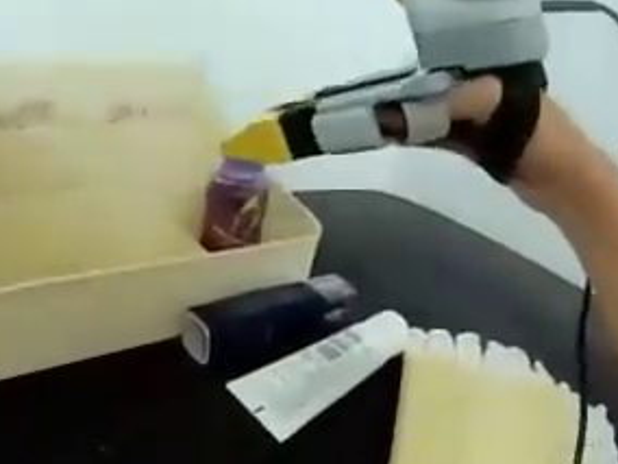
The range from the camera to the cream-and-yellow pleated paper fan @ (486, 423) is 22.2 cm.
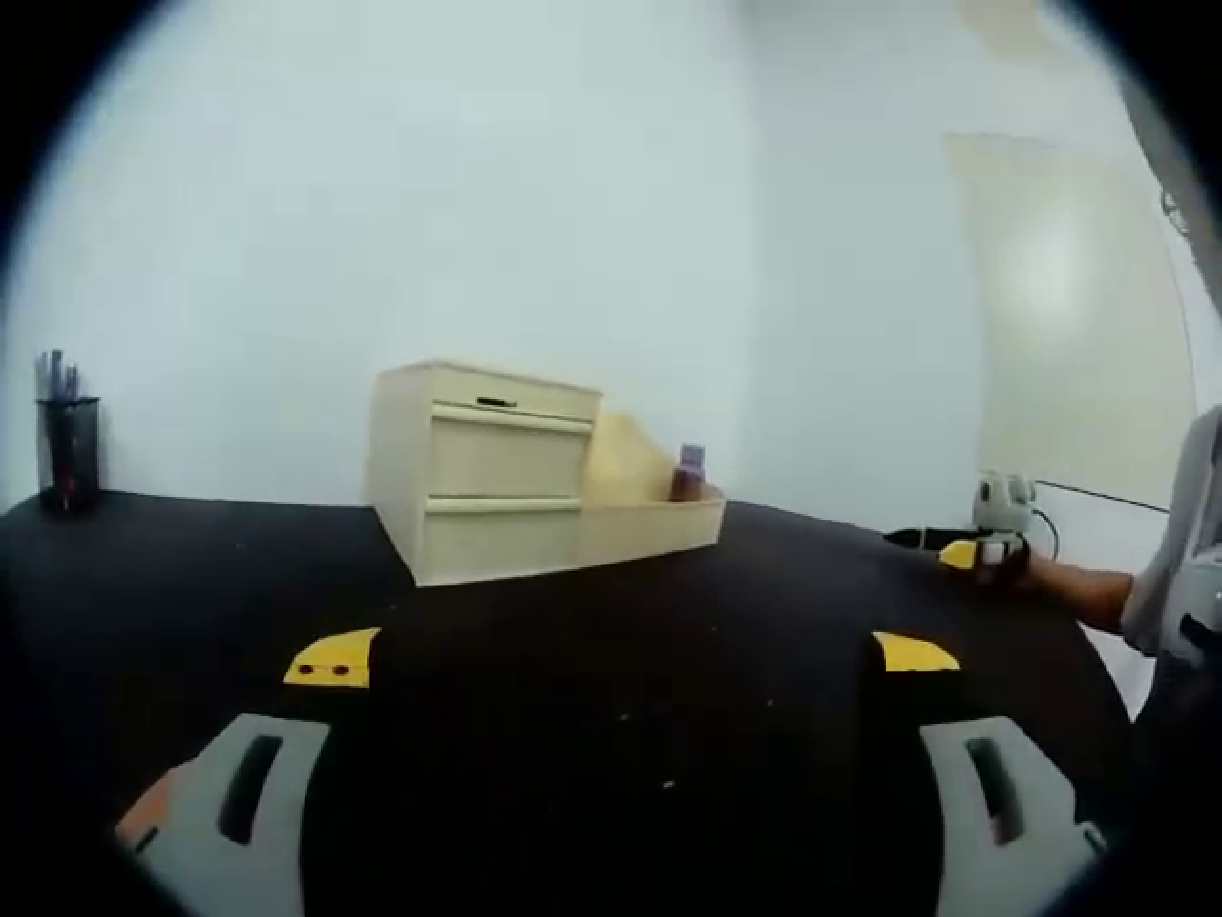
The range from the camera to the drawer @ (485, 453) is 25.9 cm.
